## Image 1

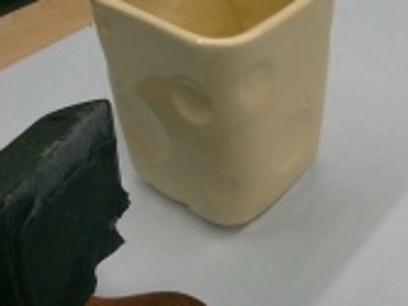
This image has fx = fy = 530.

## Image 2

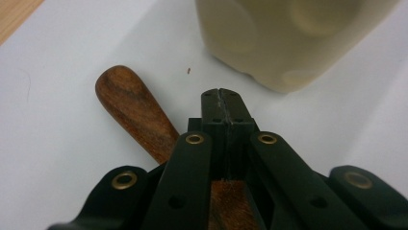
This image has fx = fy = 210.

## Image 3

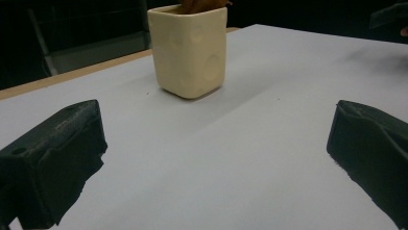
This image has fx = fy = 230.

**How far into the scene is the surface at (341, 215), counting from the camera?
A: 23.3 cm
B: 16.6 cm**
B

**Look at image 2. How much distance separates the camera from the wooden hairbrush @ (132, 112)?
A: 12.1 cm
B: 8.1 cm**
A

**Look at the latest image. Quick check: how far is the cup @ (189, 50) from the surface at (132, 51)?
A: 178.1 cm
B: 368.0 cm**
A

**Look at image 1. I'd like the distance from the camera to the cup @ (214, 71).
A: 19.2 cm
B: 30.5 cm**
A

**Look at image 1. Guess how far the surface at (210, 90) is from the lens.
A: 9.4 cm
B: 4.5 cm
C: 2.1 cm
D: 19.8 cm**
D

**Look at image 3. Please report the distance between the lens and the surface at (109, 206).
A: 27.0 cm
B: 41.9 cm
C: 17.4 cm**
C

